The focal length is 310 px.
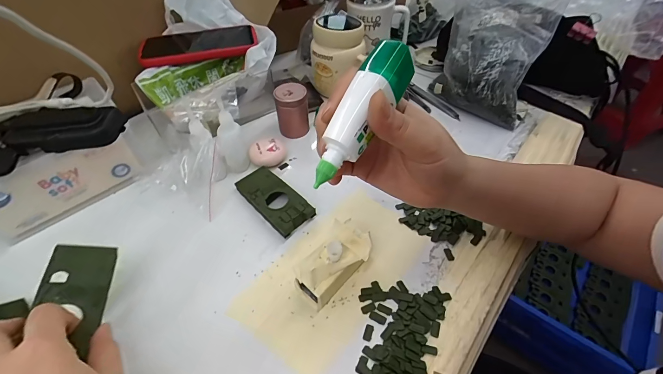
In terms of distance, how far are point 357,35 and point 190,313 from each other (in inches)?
16.29

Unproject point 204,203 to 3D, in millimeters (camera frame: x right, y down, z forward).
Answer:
(-147, 20, 364)

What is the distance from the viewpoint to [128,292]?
32.9 centimetres

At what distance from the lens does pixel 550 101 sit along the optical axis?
0.496 meters

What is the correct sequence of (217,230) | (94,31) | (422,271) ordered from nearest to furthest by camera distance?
(422,271), (217,230), (94,31)

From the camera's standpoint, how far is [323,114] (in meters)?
0.193

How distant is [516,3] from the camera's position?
1.448ft

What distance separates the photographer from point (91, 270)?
0.885ft

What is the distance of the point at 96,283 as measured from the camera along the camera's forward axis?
0.265 metres

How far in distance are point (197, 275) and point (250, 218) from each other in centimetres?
8.2

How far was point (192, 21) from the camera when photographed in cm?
49.6

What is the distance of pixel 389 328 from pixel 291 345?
3.56 inches

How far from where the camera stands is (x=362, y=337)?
0.931ft

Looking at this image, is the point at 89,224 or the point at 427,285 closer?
the point at 427,285

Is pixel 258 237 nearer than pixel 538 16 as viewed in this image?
Yes

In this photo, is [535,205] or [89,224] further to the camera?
[89,224]

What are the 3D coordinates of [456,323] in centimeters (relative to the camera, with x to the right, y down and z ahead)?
(11.6, 12.7, 29.0)

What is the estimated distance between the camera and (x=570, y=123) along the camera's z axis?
46.8cm

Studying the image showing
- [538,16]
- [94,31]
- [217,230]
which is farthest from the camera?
[94,31]

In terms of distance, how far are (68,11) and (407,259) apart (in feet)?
2.197

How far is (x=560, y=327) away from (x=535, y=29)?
71.7 centimetres

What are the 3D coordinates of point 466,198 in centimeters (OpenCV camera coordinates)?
(10.8, 0.9, 25.0)

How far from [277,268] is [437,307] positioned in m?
0.163
